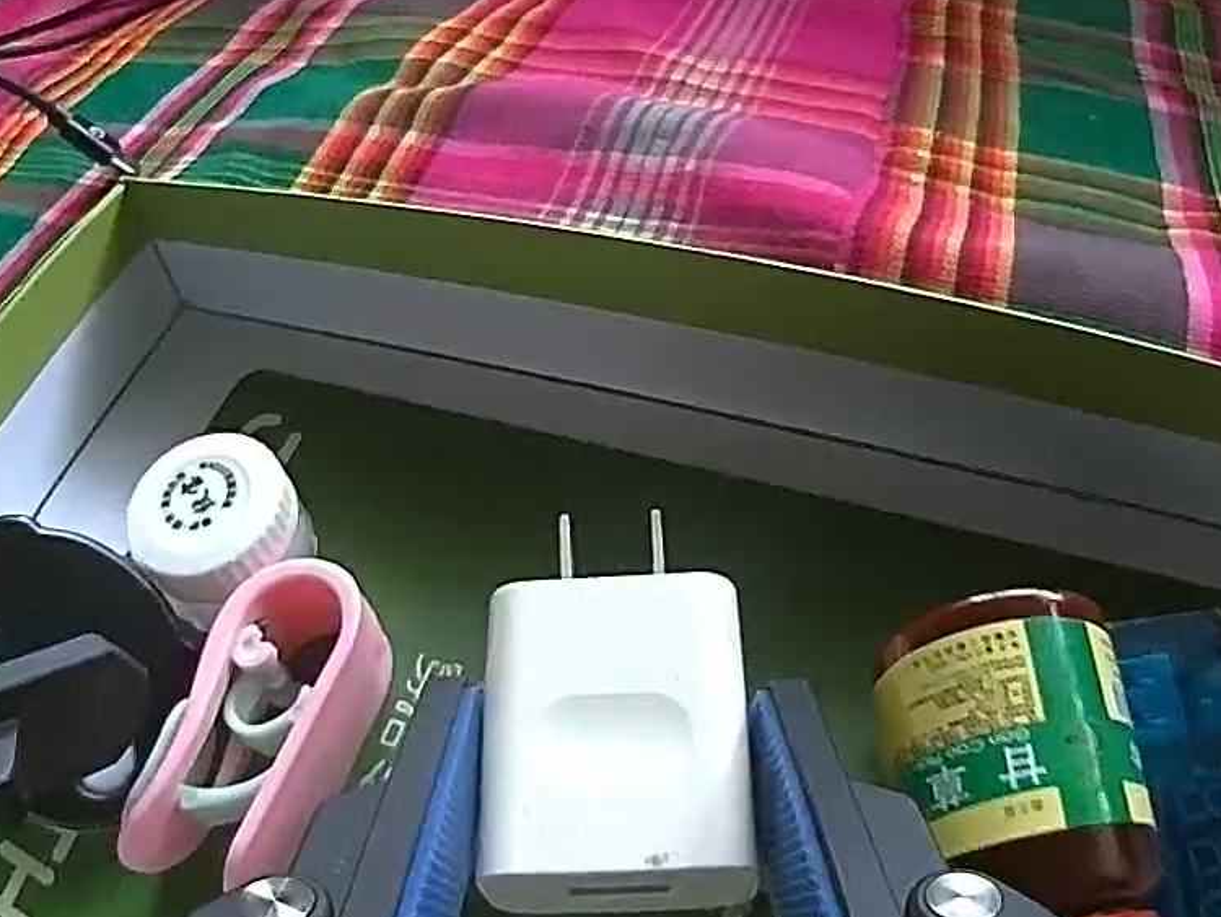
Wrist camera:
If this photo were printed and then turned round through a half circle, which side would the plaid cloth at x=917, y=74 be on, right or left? left
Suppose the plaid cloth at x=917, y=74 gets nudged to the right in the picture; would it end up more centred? no
